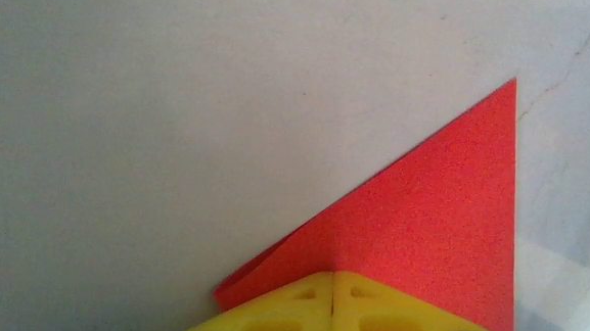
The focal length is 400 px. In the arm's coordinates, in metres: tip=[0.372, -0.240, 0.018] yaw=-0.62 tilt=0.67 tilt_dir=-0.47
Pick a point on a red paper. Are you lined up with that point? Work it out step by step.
Red paper: pixel (425, 228)
Going straight down, the gripper lands at: (331, 291)
Offset right in the image: about 0.031 m
Offset up in the image: about 0.005 m
Image right, in the arm's axes = (cos(yaw), sin(yaw)) = (cos(-0.62), sin(-0.62)) = (0.814, -0.581)
Image up, in the arm's axes = (-sin(yaw), cos(yaw)) = (0.581, 0.814)
Move = offset right * image right + offset up * image up = 0.031 * (0.814, -0.581) + 0.005 * (0.581, 0.814) = (0.028, -0.014) m
Target = tip + move = (0.372, -0.240) + (0.028, -0.014) = (0.400, -0.254) m
Distance to move = sqrt(0.028^2 + (-0.014)^2) = 0.031 m
Lined up (within 0.02 m)? 0.031 >= 0.02, so no
